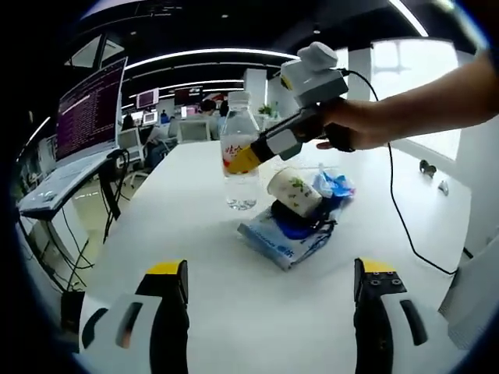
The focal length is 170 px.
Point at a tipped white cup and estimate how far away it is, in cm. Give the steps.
Location: (291, 190)
Edges: (275, 175), (315, 209)
Span in the image = √((315 − 275)² + (209 − 175)²) = 52 px
Physical span ≈ 9.2 cm
Depth = focal length × physical span ÷ span in the image = 170 × 9.2 ÷ 52 = 30.1 cm
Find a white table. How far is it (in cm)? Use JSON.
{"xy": [257, 312], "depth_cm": 15.3}
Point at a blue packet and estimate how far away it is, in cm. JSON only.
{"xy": [282, 240], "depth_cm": 25.4}
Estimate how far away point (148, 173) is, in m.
2.210
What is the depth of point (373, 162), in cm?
75.6
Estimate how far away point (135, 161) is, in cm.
190.6
